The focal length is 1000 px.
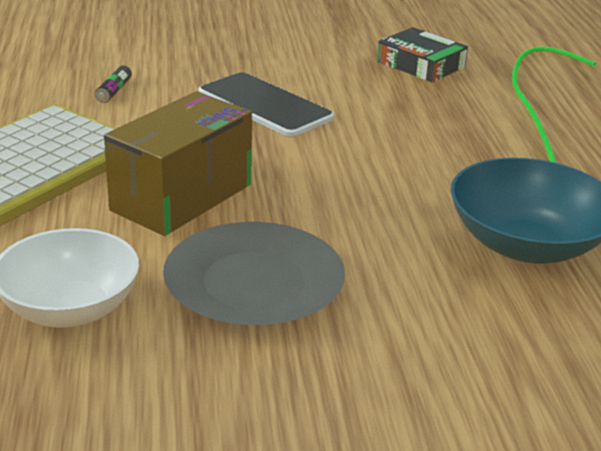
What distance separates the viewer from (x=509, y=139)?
41.75 inches

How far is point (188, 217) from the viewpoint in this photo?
0.891 m

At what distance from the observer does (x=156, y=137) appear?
0.861 m

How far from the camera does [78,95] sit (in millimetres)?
1111

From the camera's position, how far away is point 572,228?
2.943ft

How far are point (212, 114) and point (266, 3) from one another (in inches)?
20.65

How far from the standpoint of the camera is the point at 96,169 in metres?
0.953

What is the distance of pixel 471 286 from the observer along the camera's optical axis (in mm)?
827

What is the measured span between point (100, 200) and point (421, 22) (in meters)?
0.606

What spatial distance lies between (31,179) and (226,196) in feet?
0.584

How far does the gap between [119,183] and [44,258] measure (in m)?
0.109

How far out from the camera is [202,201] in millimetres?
900

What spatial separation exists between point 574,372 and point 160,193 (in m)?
0.365

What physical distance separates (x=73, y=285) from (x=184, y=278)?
0.088 meters

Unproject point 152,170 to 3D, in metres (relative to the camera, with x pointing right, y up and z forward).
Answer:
(-0.124, 0.046, 0.845)

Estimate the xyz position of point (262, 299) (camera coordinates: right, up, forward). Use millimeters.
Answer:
(-30, -58, 794)

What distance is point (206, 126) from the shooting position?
2.900 ft

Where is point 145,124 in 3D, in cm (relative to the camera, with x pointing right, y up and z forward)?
(-13.6, 8.8, 88.2)
